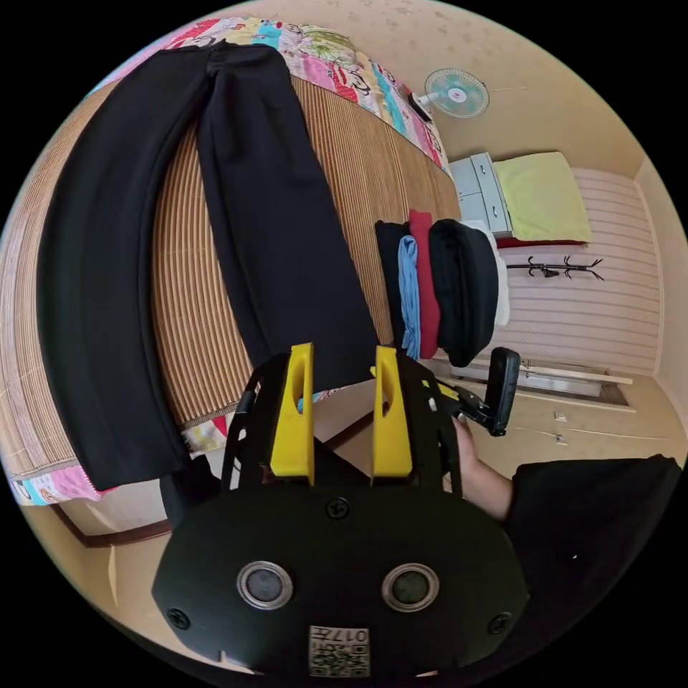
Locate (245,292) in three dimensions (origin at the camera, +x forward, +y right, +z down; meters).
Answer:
(0.282, -0.157, -0.092)

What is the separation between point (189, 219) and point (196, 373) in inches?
9.11

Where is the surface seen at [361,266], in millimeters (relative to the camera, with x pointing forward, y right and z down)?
(446, 33, -197)

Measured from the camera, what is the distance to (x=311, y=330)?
35.4cm

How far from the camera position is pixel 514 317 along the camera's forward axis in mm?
1964

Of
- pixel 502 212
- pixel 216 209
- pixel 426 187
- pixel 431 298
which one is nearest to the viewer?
pixel 216 209

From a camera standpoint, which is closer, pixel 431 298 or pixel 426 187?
pixel 431 298

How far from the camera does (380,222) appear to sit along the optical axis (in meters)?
0.46

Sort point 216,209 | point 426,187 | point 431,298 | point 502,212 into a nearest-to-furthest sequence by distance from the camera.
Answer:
1. point 216,209
2. point 431,298
3. point 426,187
4. point 502,212

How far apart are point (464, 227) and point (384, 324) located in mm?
301

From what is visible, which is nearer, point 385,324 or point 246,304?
point 246,304

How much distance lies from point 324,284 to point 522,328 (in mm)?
2695

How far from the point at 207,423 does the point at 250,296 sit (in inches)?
8.21

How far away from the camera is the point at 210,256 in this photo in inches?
9.48

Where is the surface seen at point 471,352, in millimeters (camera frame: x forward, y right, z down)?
(420, 287, 2)

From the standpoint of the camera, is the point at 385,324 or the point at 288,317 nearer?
the point at 288,317

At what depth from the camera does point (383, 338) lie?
0.52m

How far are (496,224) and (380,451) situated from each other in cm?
237.6

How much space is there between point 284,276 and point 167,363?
228mm

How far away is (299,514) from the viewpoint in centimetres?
4.4

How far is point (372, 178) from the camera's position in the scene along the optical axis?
44.3cm

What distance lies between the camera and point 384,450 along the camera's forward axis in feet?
0.22

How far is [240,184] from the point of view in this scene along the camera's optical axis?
0.780ft
